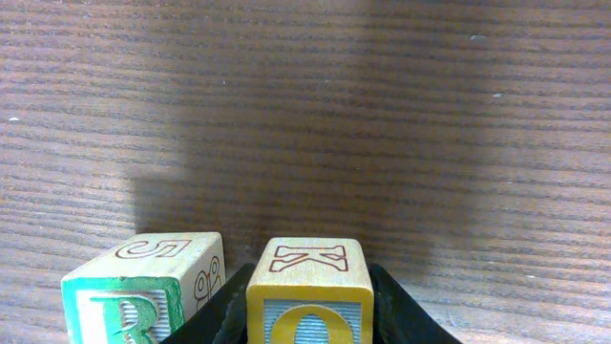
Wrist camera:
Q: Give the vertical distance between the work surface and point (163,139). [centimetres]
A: 0.0 centimeters
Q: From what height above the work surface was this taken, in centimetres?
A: 9.6 centimeters
